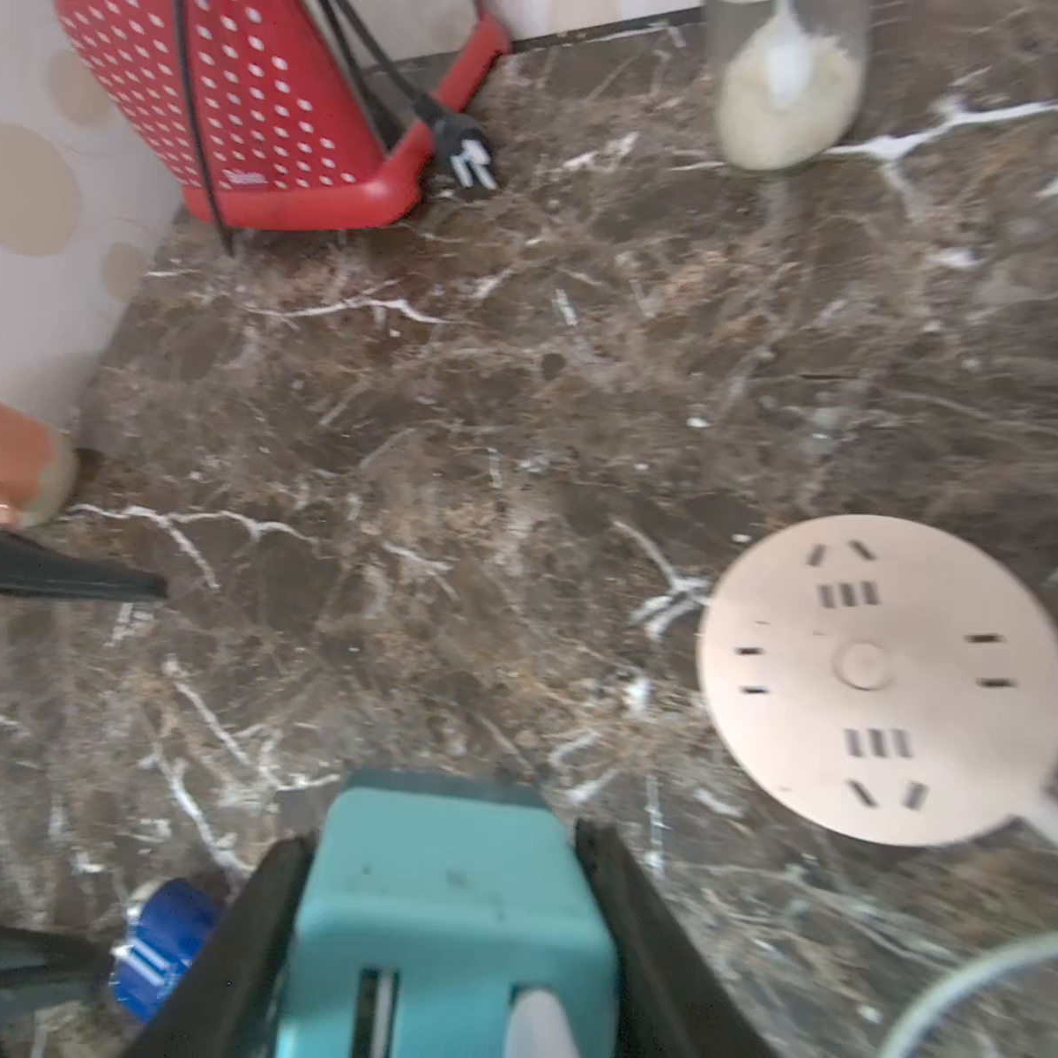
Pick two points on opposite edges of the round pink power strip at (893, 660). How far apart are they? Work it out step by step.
Actual size ≈ 9.8 cm
Edges: (839, 831), (935, 529)
Apparent size = sqrt((935 - 839)^2 + (831 - 529)^2) = 317 px
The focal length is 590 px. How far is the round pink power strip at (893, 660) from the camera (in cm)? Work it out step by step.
Depth = focal length * actual size / apparent size = 590 * 9.8 / 317 = 18.2 cm
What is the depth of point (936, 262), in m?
0.252
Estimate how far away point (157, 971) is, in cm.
28.7
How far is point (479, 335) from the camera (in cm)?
36.1
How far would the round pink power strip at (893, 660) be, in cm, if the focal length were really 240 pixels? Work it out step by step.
Depth = focal length * actual size / apparent size = 240 * 9.8 / 317 = 7.4 cm
